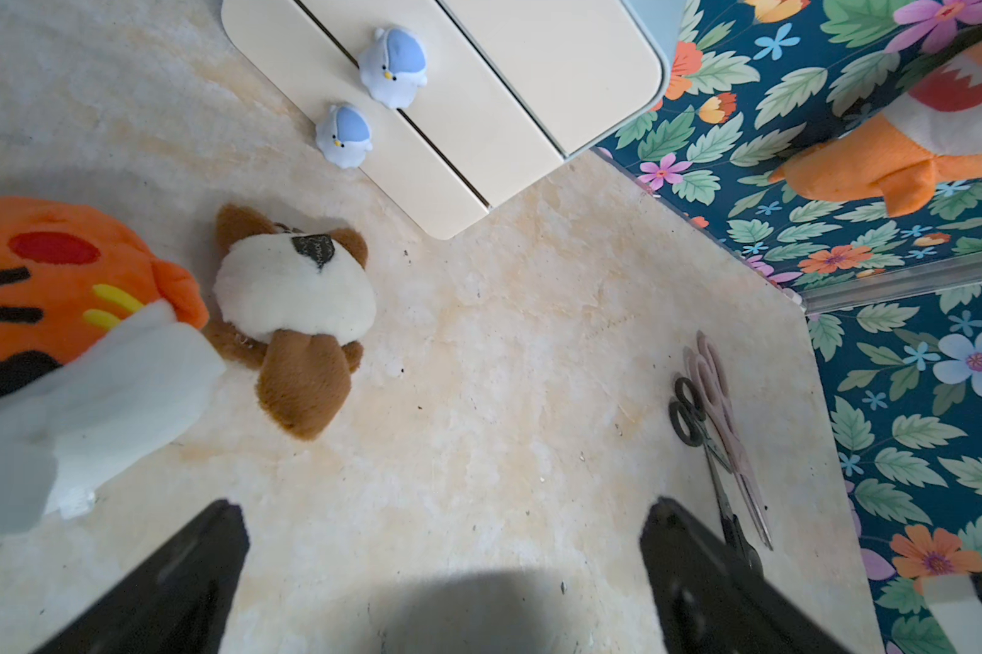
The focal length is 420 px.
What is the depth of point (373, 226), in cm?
26.5
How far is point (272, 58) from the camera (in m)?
0.233
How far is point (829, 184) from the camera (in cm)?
40.3
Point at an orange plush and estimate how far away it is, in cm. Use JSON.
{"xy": [2, 284], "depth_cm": 11.8}
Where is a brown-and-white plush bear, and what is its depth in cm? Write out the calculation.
Position in the image: (292, 284)
Edges: (265, 411), (302, 233)
Apparent span = √((302 − 265)² + (411 − 233)²) = 182 px
Actual span ≈ 7.7 cm
Depth = focal length × actual span ÷ apparent span = 420 × 7.7 ÷ 182 = 17.8 cm
